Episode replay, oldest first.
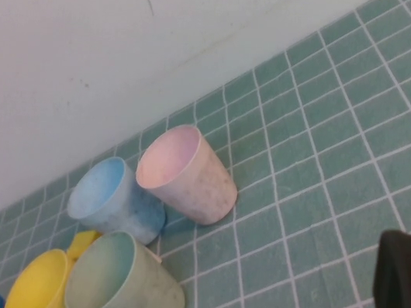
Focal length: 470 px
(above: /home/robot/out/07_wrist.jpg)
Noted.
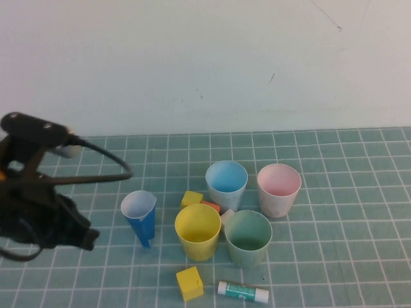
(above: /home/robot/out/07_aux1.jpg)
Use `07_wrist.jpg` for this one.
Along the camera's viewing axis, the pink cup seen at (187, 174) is 0.41 m out.
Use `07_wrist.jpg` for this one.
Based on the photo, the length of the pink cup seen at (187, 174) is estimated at 0.10 m.
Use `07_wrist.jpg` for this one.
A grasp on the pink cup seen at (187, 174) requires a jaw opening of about 0.07 m.
